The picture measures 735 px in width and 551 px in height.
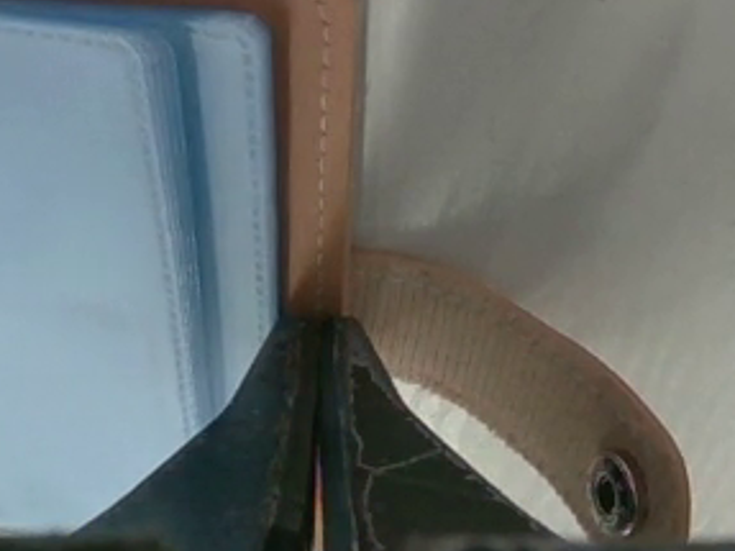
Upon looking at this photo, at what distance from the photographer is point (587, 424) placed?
0.151 metres

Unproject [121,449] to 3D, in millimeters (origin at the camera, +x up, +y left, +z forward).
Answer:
(-25, 36, 160)

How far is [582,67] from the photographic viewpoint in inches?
4.96

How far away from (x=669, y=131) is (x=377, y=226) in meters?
0.038

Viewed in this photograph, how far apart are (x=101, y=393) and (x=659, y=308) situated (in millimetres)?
77

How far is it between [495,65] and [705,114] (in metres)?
0.025

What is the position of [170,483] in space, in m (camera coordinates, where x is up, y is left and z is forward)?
(-0.017, 0.016, 0.089)

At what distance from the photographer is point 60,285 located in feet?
0.463

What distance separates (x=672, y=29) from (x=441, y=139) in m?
0.029

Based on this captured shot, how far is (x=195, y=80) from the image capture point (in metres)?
0.122

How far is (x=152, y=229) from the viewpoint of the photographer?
13.2cm

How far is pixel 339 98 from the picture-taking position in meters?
0.128

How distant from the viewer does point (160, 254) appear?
135mm

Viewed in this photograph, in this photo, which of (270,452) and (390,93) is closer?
(270,452)

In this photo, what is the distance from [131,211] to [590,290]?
0.199 feet

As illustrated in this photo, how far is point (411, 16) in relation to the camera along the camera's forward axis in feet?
0.403

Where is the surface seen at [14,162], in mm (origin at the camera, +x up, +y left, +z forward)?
(13, 42, 129)

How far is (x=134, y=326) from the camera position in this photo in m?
0.144

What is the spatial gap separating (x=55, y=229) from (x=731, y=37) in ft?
0.270
